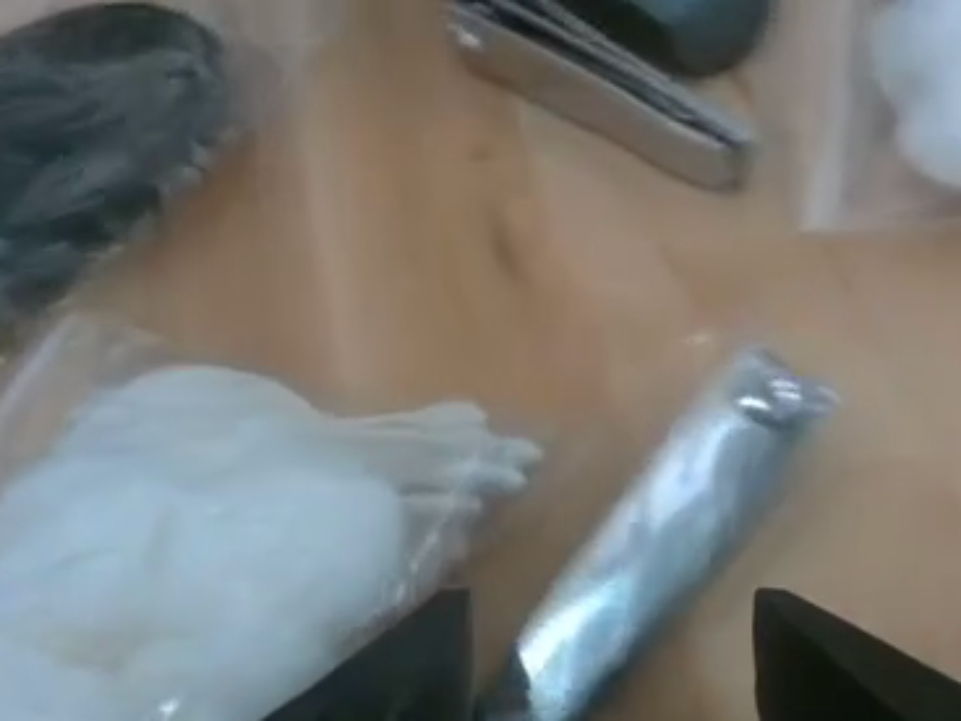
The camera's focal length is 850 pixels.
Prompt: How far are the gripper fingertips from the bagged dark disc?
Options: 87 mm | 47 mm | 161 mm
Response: 161 mm

